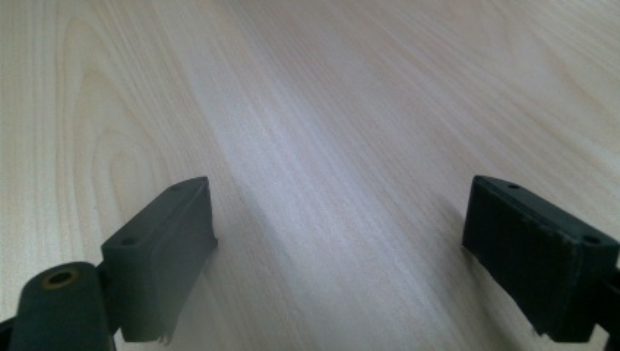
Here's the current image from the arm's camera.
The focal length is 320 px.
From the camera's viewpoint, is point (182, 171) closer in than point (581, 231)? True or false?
False
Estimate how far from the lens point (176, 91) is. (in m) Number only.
0.171
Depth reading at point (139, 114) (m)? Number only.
0.163
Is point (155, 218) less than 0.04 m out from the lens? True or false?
False
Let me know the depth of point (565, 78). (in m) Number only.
0.173
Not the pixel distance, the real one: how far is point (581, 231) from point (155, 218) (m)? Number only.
0.091
